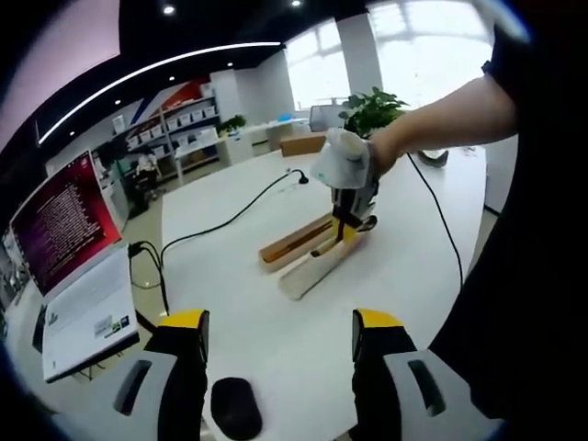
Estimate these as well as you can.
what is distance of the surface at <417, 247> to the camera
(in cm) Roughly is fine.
Approximately 33 centimeters.
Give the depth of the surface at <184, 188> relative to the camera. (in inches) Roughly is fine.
38 inches from the camera.
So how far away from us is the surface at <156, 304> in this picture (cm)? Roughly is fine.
Somewhere near 114 centimeters.
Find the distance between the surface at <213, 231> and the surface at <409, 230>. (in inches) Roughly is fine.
I'd say 20 inches.
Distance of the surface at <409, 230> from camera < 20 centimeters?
No
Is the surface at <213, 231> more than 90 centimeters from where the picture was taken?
No
